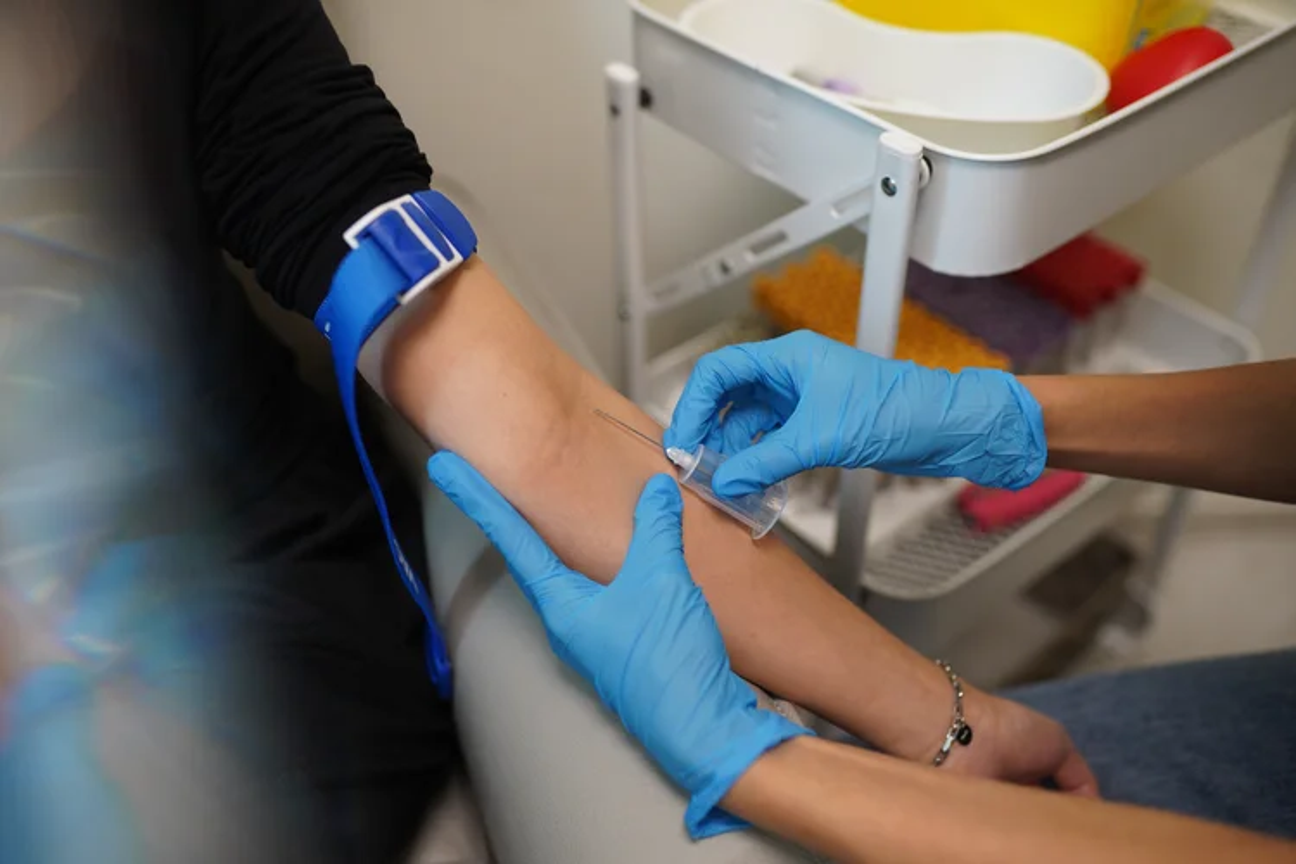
Range to the silver bracelet, in centimeters? Return JSON.
Answer: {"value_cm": 73.1}
Range to the blue nitrile glove located at column 856, row 417, in centimeters? Return JSON.
Answer: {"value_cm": 70.8}
Range to the surface at column 334, row 648, in centimeters? Return JSON.
Answer: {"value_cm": 69.1}
Range to the surface at column 190, row 54, in centimeters? Return JSON.
Answer: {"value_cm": 67.6}
Range to the surface at column 47, row 721, in centimeters? Return JSON.
Answer: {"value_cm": 63.2}
Range to the surface at column 818, row 657, in centimeters? Return JSON.
Answer: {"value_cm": 70.3}
What is the true 3D distance from the silver bracelet located at column 958, row 719 to the blue nitrile glove located at column 856, row 417, in centimeters? Return JSON.
Answer: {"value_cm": 16.6}
What is the distance between the surface at column 334, row 648 and the surface at column 818, row 657, measured point to point, in centimeters? Return JSON.
Answer: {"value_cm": 23.6}
